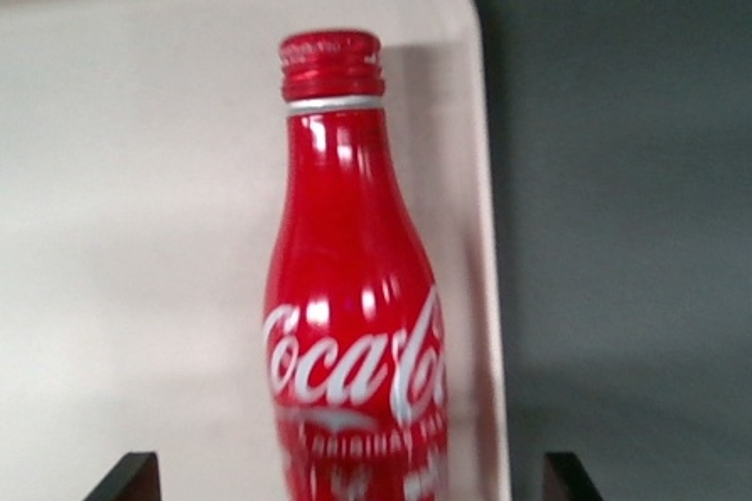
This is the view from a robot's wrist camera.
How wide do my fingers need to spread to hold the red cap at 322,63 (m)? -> 0.018 m
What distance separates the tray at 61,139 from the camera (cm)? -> 22.4 cm
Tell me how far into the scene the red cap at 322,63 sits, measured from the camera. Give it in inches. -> 6.7 in
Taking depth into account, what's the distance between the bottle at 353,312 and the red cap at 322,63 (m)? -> 0.066 m
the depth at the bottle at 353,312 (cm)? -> 17.0 cm
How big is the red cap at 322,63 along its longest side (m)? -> 0.026 m
